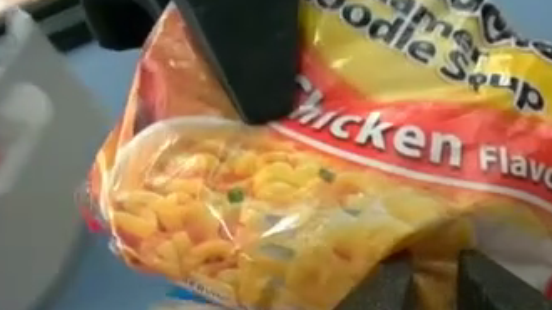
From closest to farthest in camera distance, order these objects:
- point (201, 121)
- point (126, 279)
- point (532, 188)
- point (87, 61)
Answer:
1. point (532, 188)
2. point (201, 121)
3. point (126, 279)
4. point (87, 61)

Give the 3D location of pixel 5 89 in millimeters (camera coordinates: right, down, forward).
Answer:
(-116, -28, 266)

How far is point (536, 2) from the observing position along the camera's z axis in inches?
9.79

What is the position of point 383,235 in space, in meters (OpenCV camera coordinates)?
(0.019, 0.014, 0.094)

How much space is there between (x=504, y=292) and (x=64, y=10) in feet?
1.458

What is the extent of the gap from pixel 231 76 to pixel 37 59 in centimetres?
20.4

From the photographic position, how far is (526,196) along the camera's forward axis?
0.094m

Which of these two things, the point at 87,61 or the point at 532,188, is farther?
the point at 87,61

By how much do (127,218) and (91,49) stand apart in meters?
0.355

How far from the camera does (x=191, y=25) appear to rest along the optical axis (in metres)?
0.114

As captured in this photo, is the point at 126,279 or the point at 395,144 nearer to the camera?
the point at 395,144

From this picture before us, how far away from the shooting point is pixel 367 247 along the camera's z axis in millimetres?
95

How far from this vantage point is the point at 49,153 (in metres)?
0.282

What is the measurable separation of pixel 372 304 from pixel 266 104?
0.048 m

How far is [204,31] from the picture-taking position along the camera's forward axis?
109 mm

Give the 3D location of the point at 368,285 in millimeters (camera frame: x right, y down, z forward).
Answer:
(15, 21, 85)

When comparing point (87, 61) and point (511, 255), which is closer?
point (511, 255)

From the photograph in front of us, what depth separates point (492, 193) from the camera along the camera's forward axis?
94mm

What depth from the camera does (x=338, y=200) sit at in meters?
0.099

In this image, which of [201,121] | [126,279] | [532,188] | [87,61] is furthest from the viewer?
[87,61]

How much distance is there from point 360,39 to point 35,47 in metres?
0.220

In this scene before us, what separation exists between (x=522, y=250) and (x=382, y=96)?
0.041m

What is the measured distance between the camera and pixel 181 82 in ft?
0.387
